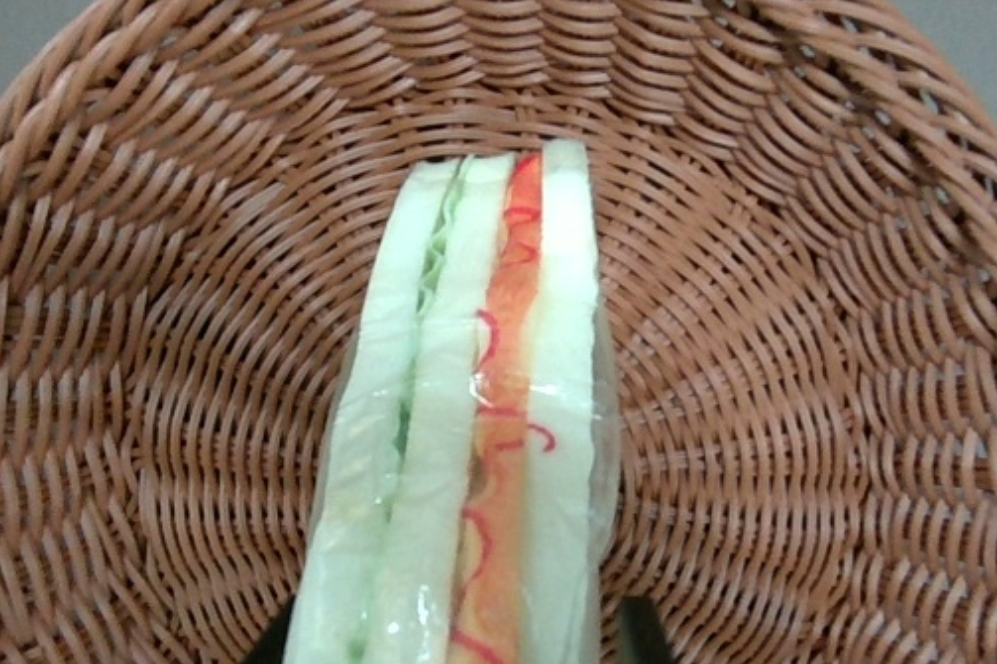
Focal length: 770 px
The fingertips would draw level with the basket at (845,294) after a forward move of 61 mm.
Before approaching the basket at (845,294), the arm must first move 99 mm right and 68 mm up.
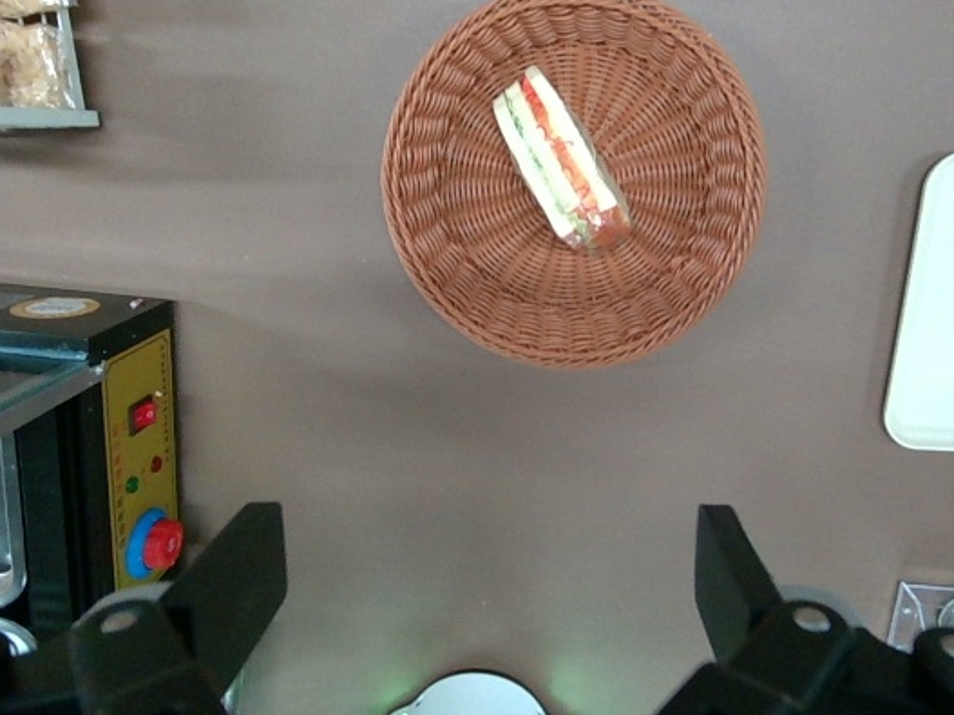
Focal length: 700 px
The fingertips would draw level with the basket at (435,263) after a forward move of 414 mm.
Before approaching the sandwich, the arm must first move 22 mm right and 72 mm up.
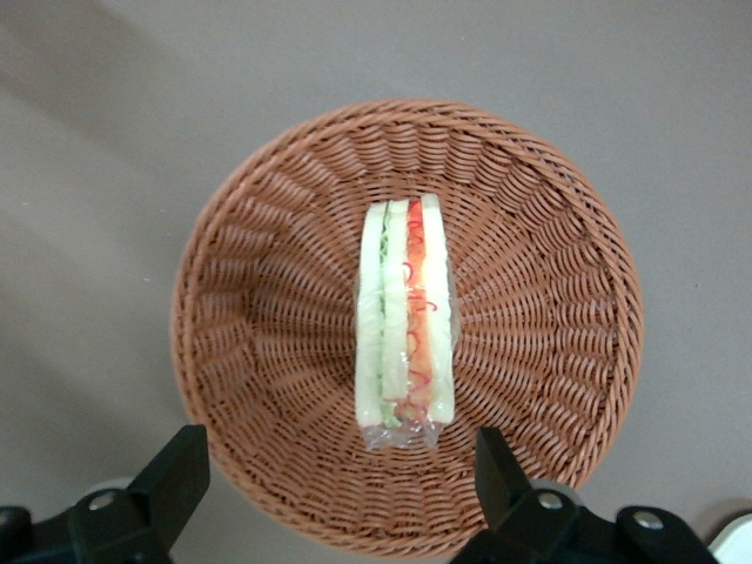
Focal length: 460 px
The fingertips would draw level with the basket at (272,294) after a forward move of 168 mm.
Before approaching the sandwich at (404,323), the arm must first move 26 mm right and 22 mm up.
